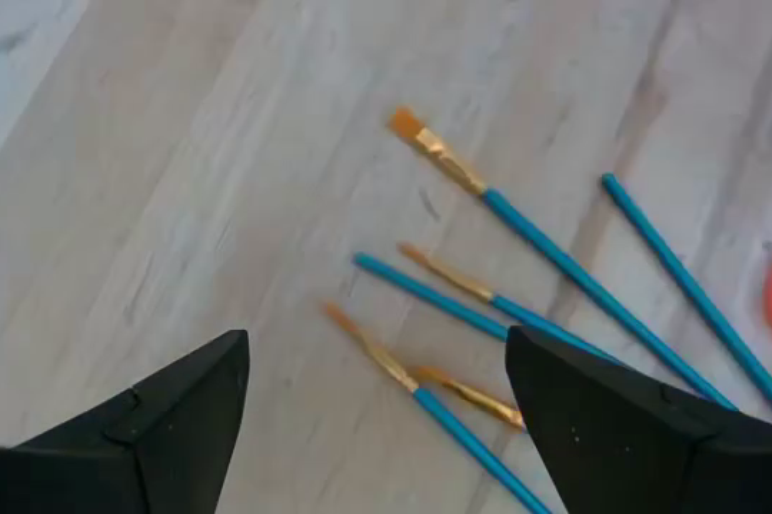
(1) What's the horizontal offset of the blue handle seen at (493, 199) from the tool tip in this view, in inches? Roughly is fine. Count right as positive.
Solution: +2
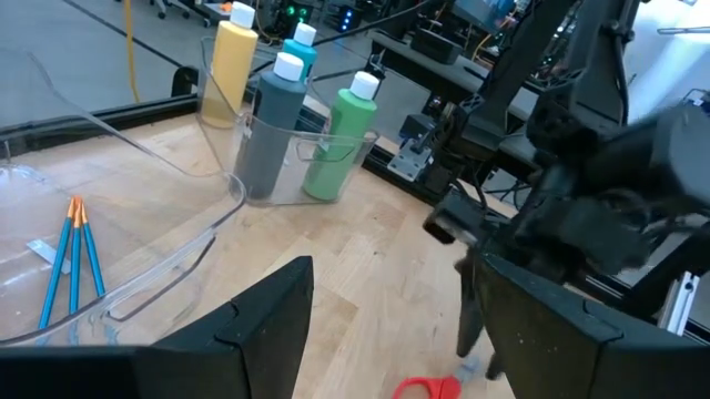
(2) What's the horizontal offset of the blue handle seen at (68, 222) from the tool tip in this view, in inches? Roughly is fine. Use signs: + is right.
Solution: -10
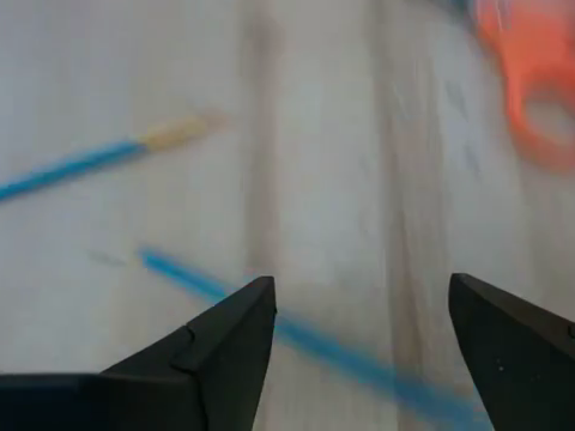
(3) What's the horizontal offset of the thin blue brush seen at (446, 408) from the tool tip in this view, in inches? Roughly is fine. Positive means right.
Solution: +1
